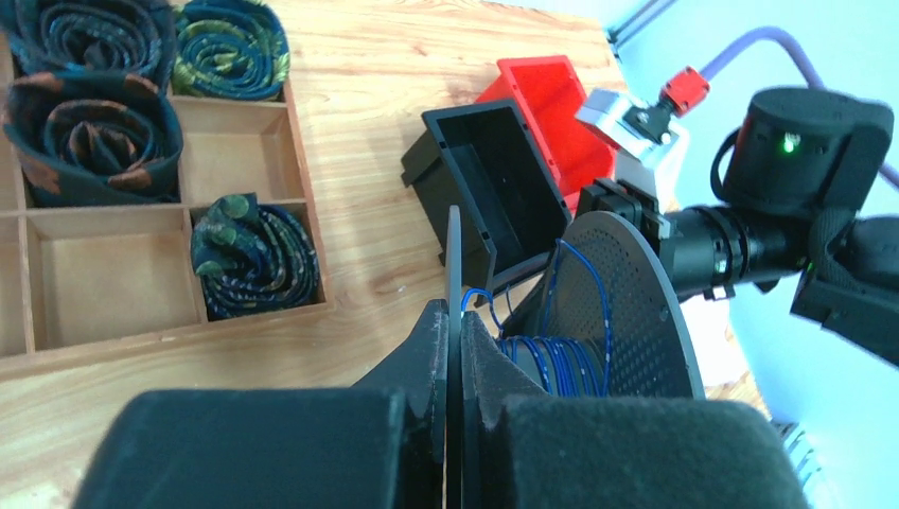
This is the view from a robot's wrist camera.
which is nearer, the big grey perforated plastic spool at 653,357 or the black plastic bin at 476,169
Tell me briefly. Looks like the big grey perforated plastic spool.
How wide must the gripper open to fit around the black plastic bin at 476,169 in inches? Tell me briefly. 5.2 inches wide.
